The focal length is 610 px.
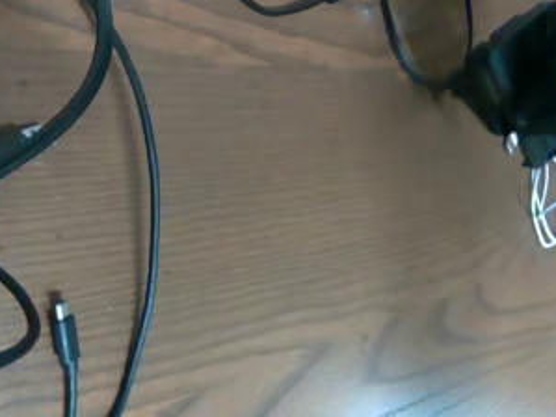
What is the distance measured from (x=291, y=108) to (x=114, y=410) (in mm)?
210

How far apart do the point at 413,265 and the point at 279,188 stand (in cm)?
15.7

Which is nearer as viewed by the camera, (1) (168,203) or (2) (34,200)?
(2) (34,200)

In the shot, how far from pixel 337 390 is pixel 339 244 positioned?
0.097m

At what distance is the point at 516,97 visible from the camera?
428mm

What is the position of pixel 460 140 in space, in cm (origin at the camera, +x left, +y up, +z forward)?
(-15.6, 5.8, 54.4)

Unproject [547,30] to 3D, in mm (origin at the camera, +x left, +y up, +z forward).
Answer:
(-178, 117, 426)

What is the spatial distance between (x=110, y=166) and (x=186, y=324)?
3.65 inches

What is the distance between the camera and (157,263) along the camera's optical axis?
0.992 feet

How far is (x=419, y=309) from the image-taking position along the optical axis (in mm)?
482

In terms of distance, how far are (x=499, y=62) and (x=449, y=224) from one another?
0.498 feet

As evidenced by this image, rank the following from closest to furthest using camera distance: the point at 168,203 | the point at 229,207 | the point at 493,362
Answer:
the point at 168,203 → the point at 229,207 → the point at 493,362

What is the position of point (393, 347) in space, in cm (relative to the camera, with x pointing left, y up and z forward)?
(-8.5, -10.4, 45.3)

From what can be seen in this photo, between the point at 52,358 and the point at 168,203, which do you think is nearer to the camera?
the point at 52,358

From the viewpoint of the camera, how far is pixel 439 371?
0.497m

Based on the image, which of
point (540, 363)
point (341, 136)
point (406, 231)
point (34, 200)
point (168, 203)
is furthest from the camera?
point (540, 363)

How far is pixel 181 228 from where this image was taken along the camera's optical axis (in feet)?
1.046

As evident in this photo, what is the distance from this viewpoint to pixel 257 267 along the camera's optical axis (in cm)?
35.8

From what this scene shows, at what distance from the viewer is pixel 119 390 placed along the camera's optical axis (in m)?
0.285

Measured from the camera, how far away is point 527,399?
0.615 metres

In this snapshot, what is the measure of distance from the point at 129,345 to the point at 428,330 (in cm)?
27.8

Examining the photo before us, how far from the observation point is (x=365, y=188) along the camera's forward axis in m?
0.440

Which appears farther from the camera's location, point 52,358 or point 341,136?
point 341,136
